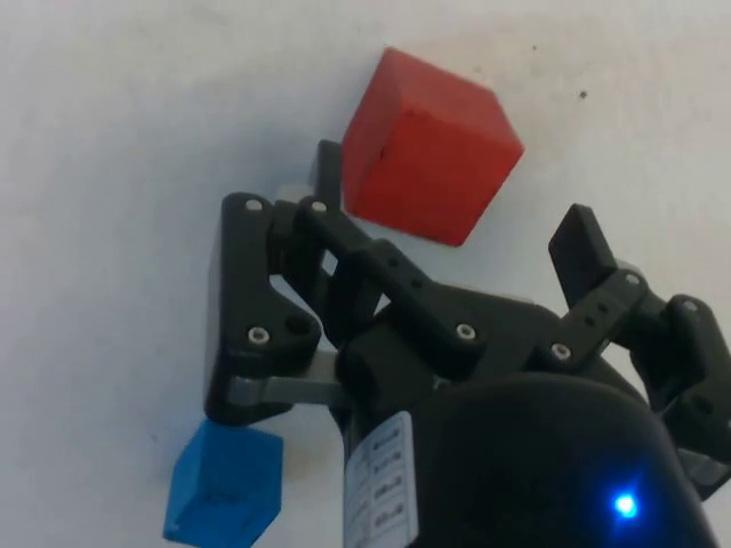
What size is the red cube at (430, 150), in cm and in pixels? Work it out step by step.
True size ~ 6.8 cm
Opposite edges: (397, 230), (462, 75)
Apparent size = sqrt((462 - 397)**2 + (230 - 75)**2) = 168 px
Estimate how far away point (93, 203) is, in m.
0.303
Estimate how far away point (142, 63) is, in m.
0.267
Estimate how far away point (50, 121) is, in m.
0.278
